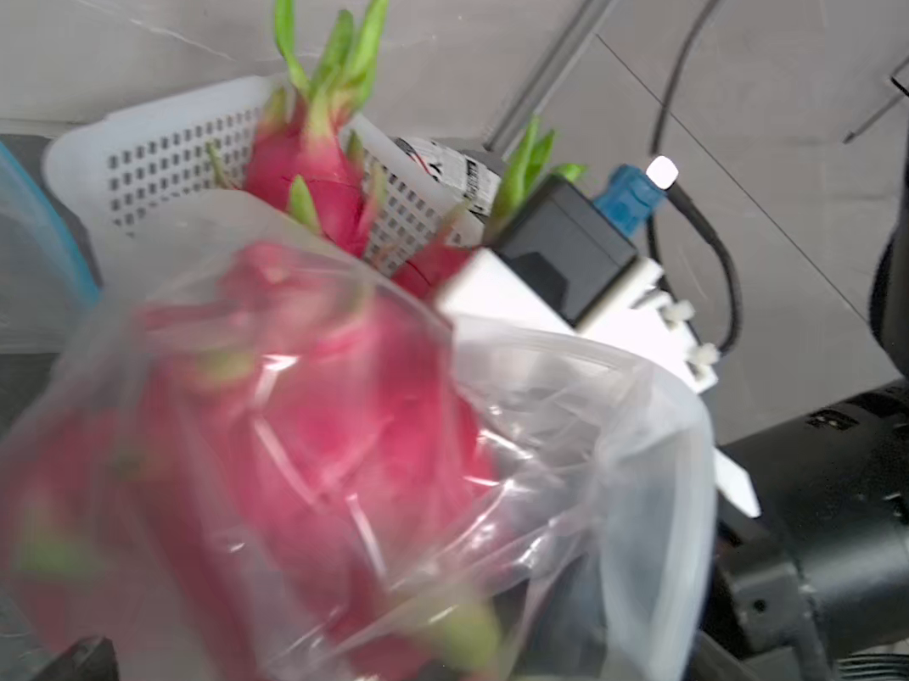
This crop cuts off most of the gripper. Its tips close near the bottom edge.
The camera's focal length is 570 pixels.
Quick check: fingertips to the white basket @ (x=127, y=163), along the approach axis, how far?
Something like 11.9 inches.
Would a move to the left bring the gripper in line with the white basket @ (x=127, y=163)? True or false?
True
